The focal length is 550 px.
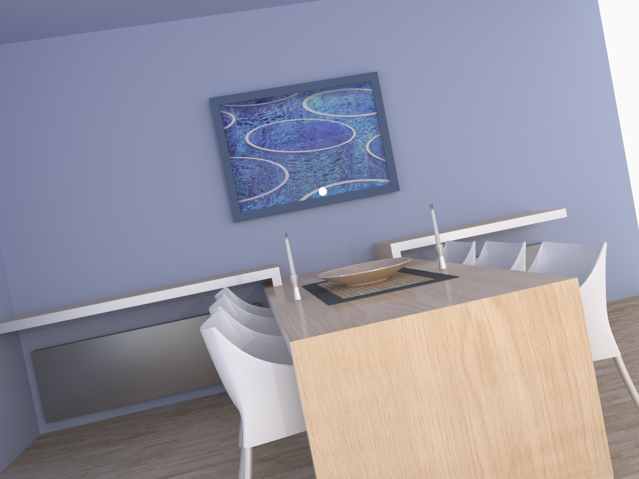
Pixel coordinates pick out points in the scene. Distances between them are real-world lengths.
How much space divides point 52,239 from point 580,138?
407 centimetres

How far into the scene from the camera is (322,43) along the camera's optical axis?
412cm

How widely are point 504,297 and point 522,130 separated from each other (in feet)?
9.46

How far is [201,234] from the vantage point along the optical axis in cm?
400

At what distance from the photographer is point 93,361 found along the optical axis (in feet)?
12.5

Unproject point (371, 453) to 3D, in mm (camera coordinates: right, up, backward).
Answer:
(168, -690, -1786)

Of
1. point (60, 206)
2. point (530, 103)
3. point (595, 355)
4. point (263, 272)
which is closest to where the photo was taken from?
point (595, 355)

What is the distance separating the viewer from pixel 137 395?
3.86m

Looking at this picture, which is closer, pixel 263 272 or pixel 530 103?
pixel 263 272

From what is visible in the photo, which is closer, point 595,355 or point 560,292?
point 560,292

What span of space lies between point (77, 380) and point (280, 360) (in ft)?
7.04

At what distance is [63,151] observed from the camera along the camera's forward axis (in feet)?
12.7

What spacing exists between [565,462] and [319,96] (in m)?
2.95

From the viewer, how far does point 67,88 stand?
3871 millimetres

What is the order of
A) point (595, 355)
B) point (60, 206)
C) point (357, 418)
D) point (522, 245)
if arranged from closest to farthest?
point (357, 418) → point (595, 355) → point (522, 245) → point (60, 206)

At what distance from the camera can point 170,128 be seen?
3.97 metres

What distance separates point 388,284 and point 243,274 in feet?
4.17

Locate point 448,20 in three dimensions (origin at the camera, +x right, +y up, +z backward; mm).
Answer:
(997, 1685, -4263)

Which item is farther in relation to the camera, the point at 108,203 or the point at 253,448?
the point at 108,203

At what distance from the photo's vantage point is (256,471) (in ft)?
8.36

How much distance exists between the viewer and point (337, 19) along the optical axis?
4140 millimetres

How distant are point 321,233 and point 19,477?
241 centimetres

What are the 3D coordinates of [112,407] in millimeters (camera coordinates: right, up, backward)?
(-1435, -1167, -3840)
